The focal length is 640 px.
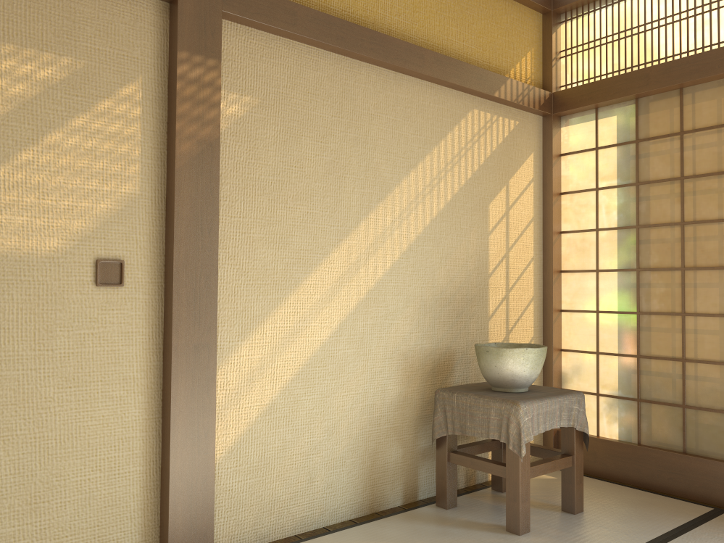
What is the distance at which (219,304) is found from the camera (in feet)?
8.73

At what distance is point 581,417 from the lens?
10.4ft

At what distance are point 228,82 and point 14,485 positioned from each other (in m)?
1.72

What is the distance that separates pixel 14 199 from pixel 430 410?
2.22 m

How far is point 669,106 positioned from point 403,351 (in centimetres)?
204

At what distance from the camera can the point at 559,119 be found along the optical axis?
163 inches

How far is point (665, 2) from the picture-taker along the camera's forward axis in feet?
11.9

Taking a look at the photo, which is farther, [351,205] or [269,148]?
[351,205]

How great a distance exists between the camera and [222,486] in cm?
265

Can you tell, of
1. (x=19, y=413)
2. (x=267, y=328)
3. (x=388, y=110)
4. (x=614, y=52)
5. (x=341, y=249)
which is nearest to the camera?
(x=19, y=413)

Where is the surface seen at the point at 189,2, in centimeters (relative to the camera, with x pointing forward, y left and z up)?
(252, 68, 106)

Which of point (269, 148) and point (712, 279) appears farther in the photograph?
point (712, 279)

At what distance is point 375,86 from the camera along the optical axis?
3233mm

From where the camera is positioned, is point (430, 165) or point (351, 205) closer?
point (351, 205)

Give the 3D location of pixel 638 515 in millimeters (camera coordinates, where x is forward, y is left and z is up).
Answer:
(3142, -1350, -1190)

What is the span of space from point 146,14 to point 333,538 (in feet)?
7.55

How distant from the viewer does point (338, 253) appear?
306cm

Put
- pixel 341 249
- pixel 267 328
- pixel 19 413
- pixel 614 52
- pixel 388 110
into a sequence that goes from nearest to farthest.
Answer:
pixel 19 413 → pixel 267 328 → pixel 341 249 → pixel 388 110 → pixel 614 52

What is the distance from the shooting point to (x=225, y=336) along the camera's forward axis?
8.78 ft

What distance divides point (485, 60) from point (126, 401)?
2736 millimetres

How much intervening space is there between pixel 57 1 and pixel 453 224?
217 cm

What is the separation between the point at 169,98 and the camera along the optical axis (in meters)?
2.53

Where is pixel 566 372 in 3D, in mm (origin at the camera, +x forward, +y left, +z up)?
(4064, -1292, -641)
